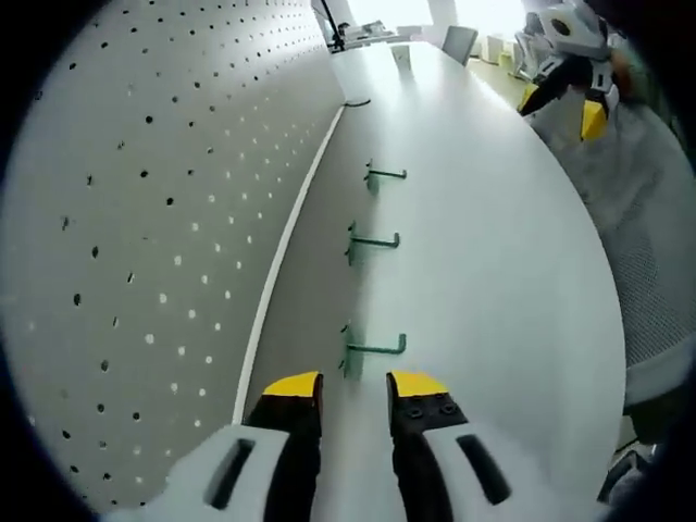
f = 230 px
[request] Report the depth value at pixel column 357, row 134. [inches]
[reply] 12.6 inches.
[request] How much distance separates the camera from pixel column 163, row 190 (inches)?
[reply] 3.8 inches.
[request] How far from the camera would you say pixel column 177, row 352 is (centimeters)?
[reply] 10.6 centimeters.
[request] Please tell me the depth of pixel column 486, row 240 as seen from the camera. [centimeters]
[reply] 17.8 centimeters.
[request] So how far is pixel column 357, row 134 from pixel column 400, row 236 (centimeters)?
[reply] 21.8 centimeters.
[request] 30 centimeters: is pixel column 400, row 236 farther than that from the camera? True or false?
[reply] False.
